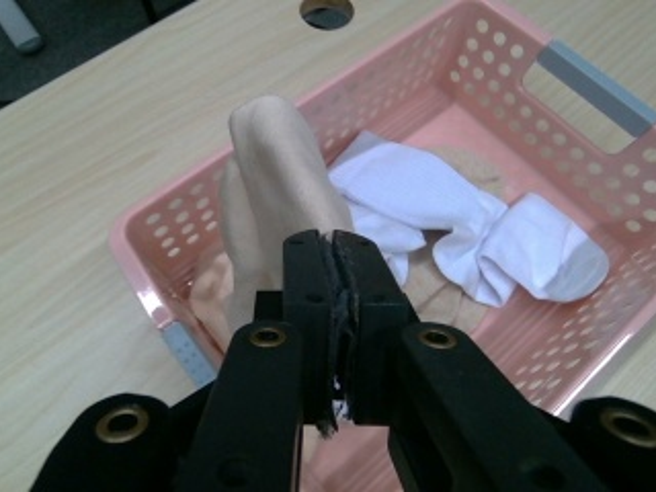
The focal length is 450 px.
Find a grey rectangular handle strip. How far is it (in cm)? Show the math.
Position in the image: (626, 109)
Endpoints: (544, 47), (648, 127)
Apparent size = sqrt((648 - 544)^2 + (127 - 47)^2) = 131 px
Actual size ≈ 7.9 cm
Distance = focal length * actual size / apparent size = 450 * 7.9 / 131 = 27.1 cm
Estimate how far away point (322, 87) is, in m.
0.271
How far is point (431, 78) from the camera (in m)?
0.355
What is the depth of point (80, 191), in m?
0.336
